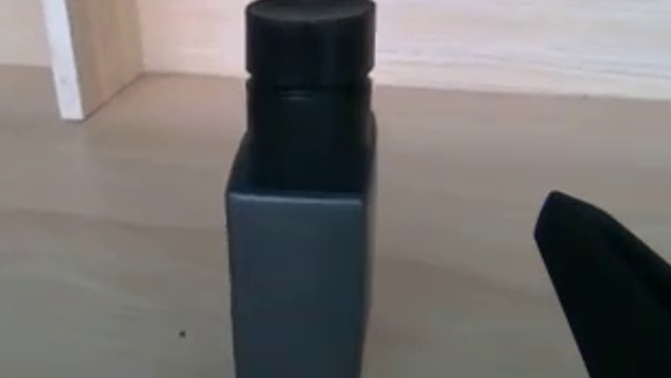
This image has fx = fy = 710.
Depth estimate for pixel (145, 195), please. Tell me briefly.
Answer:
38.9 cm or so.
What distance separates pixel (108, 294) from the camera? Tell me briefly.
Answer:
The camera is 31.0 cm from pixel (108, 294).
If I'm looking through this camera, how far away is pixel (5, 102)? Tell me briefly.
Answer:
I'd estimate 51.6 cm.
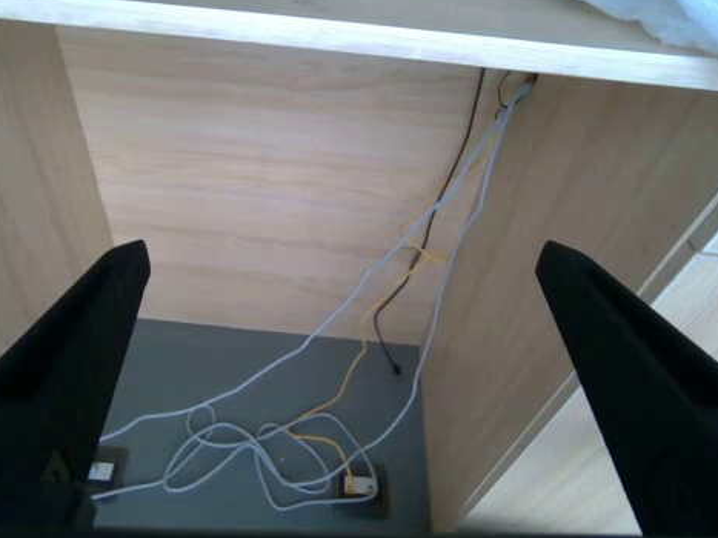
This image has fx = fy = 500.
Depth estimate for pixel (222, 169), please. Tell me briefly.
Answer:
99.6 cm or so.
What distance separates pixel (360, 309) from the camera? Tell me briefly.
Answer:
The camera is 127.8 cm from pixel (360, 309).
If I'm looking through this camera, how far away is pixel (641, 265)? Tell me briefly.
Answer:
I'd estimate 54.0 cm.
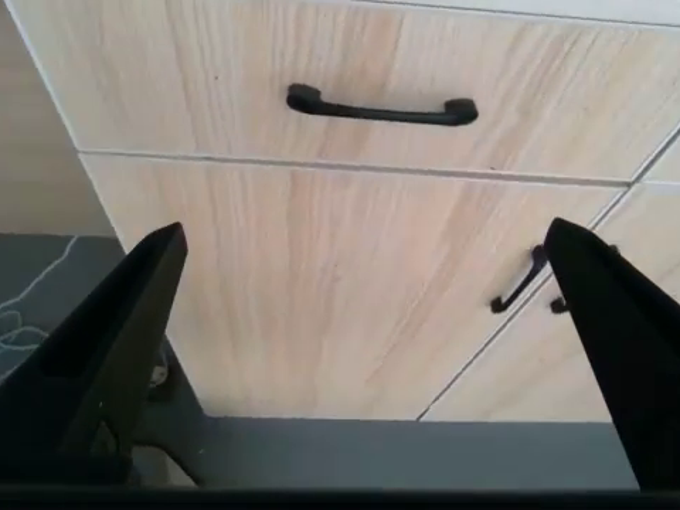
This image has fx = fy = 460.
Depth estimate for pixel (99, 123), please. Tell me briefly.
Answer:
32.6 cm or so.
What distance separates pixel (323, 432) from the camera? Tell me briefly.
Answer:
The camera is 104.7 cm from pixel (323, 432).
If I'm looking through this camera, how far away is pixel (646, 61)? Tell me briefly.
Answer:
I'd estimate 32.5 cm.
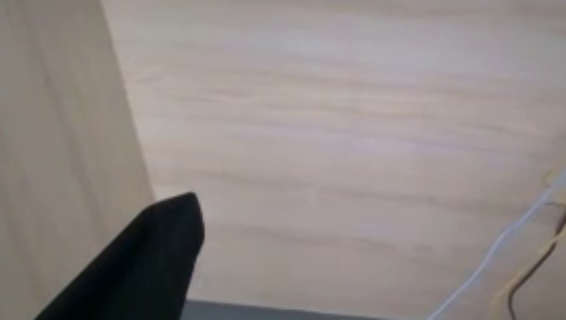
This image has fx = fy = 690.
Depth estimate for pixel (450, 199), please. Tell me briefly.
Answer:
110.5 cm or so.
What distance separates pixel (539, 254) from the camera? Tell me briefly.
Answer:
The camera is 113.2 cm from pixel (539, 254).
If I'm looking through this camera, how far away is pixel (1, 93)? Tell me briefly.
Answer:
I'd estimate 84.2 cm.
